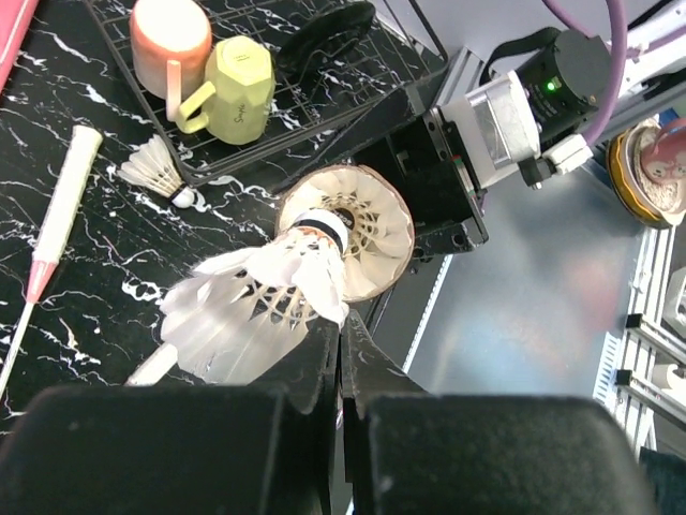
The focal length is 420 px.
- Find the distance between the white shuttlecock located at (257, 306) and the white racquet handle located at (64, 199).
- About 41.8 centimeters, straight-line.
